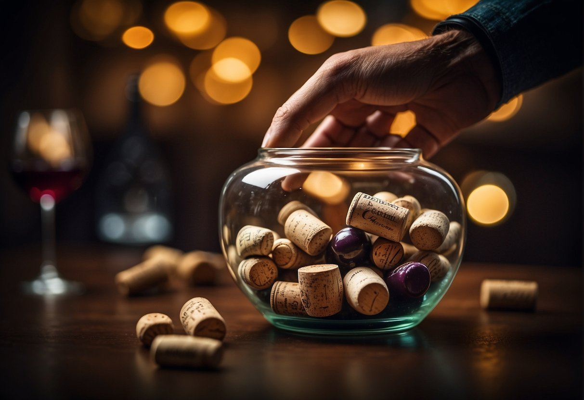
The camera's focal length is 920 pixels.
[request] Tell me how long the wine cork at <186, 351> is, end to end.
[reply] 0.046 meters.
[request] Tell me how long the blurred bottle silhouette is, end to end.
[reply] 0.277 meters.
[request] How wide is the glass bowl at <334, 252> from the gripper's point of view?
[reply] 0.173 meters.
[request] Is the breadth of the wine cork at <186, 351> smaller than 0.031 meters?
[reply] Yes.
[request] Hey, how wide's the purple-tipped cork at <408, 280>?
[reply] 0.030 meters.
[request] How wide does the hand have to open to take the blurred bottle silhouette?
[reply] 0.119 meters.
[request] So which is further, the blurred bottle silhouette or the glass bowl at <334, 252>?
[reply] The blurred bottle silhouette.
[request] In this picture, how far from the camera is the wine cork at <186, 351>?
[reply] 0.582 meters.
